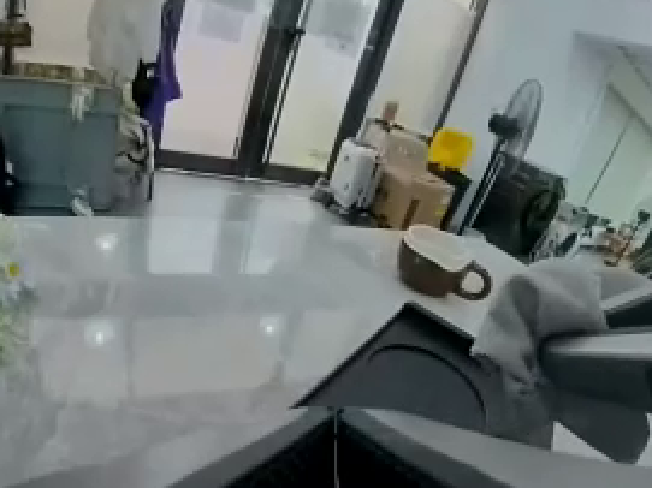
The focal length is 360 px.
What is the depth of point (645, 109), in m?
3.834
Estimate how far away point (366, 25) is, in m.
2.616
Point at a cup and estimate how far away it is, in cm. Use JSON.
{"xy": [436, 260], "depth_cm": 44.8}
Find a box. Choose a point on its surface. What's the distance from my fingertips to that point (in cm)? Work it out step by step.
Where the fingertips would meet: pixel (358, 399), depth: about 11.0 cm
Box: pixel (410, 195), depth: about 253.7 cm
Forward = object depth - fingertip depth = 253.7 - 11.0 = 242.7 cm
Right of the fingertips: about 53.6 cm
Down from the fingertips: about -31.0 cm
Straight-line distance = sqrt(forward^2 + right^2 + down^2) = sqrt(242.7^2 + 53.6^2 + (-31.0)^2) = 250.5 cm
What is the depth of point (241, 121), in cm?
258.8
